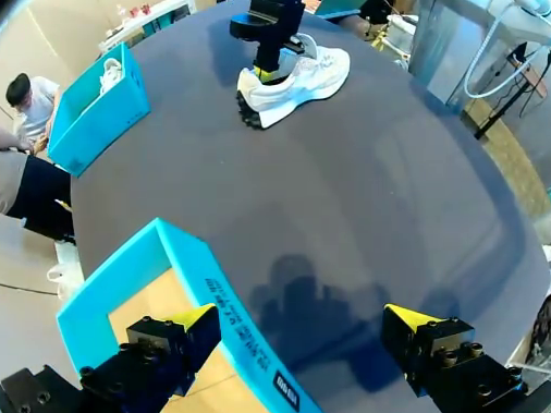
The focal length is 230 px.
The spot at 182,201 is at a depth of 16.2 inches.
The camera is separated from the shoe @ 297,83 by 15.1 inches.
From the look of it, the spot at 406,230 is 13.6 inches from the camera.
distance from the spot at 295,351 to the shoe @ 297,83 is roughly 18.1 inches
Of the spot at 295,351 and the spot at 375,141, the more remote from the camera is the spot at 375,141.
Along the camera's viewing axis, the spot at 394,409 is 9.4 inches out.
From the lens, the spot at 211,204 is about 15.8 inches away.
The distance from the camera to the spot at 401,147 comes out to 15.8 inches.
